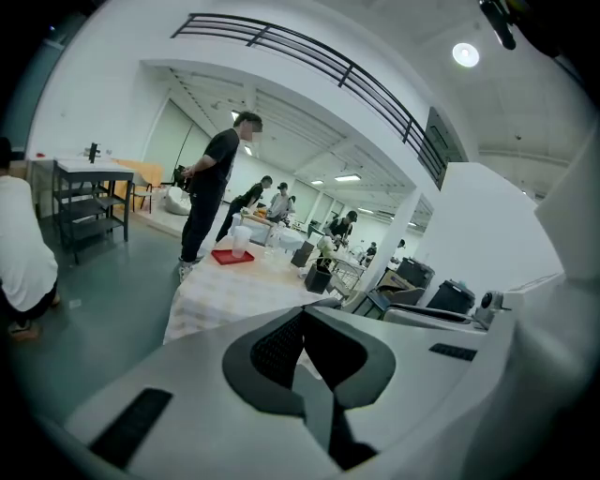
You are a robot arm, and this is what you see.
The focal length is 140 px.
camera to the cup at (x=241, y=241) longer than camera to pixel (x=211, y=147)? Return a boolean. false
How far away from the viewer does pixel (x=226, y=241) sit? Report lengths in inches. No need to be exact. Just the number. 30
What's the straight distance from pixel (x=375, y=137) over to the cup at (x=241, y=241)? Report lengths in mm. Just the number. 2320
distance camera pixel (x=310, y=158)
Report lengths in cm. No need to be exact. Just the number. 403
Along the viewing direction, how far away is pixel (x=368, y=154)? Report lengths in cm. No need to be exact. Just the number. 247
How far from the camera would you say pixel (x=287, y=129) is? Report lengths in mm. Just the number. 2783
